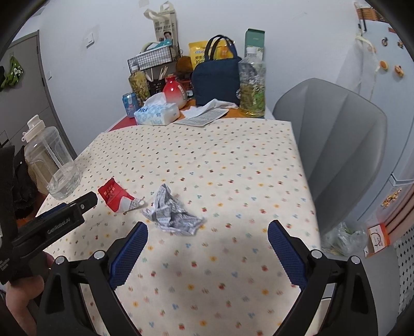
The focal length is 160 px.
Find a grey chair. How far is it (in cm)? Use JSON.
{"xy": [334, 144], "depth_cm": 40.5}
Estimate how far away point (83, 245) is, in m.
0.20
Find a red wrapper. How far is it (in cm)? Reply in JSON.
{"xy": [117, 196], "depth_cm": 26.7}
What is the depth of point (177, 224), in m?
0.19
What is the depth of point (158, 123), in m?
0.47
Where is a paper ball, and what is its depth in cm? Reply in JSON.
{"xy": [172, 213], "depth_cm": 18.7}
